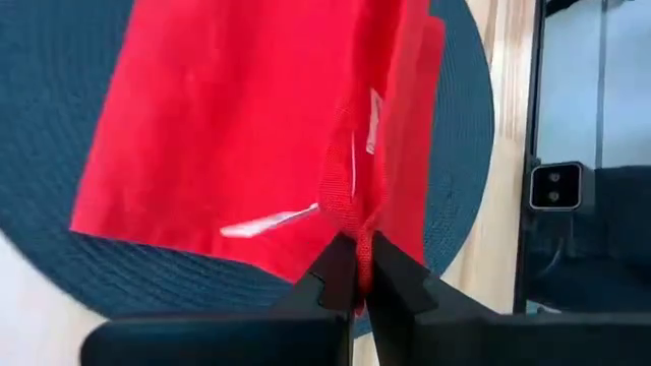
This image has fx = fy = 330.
- Q: distance between pixel <51, 236> and pixel <341, 295>, in inches? Just the number.
= 6.6
- For this image, determine the depth of pixel <51, 236>. Answer in inches. Just the number.
= 6.3
- How far away from the viewer does pixel <234, 85> sit, in inches? Just the number.
= 8.0
